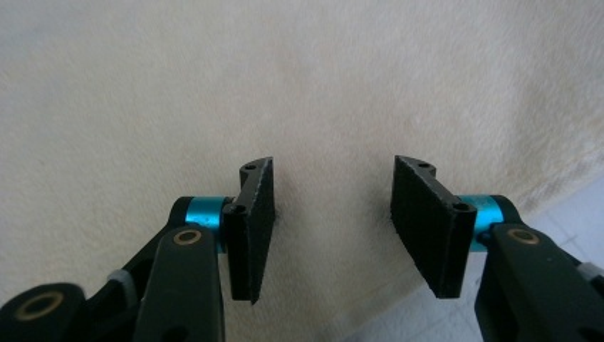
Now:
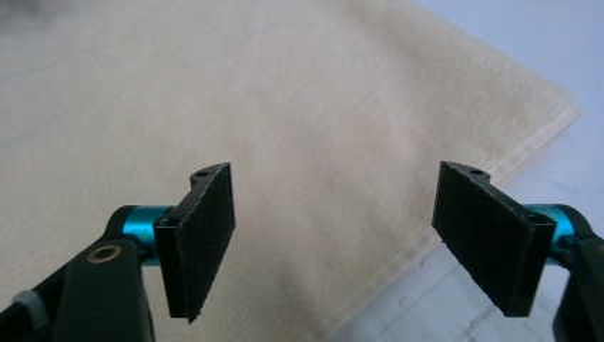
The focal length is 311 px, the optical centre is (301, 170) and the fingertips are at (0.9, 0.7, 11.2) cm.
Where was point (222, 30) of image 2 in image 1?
out of view
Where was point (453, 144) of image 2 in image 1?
[582, 88]
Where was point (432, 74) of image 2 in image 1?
[553, 2]
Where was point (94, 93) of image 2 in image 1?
out of view
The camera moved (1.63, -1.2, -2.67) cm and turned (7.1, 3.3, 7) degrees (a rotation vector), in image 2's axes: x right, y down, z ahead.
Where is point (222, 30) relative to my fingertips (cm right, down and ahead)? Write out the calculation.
Same point in image 1: out of view, so can't triangulate
Depth by eye ~ 22.9 cm
Right of the camera = (x - centre x) * depth / focal length = (222 - 301) * 22.9 / 311 = -5.8 cm
Down from the camera = (y - centre y) * depth / focal length = (30 - 170) * 22.9 / 311 = -10.3 cm
Offset = (right, down, depth) - fingertips = (-5.8, -10.3, 22.9) - (0.9, 0.7, 11.2) = (-6.7, -11.0, 11.7) cm
Would closing now pinch that exact spot? no
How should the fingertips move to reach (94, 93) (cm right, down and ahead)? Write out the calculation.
Same point in image 1: out of view, so can't triangulate
Depth by eye ~ 20.4 cm
Right of the camera = (x - centre x) * depth / focal length = (94 - 301) * 20.4 / 311 = -13.6 cm
Down from the camera = (y - centre y) * depth / focal length = (93 - 170) * 20.4 / 311 = -5.1 cm
Offset = (right, down, depth) - fingertips = (-13.6, -5.1, 20.4) - (0.9, 0.7, 11.2) = (-14.5, -5.8, 9.2) cm
Would closing now pinch that exact spot? no
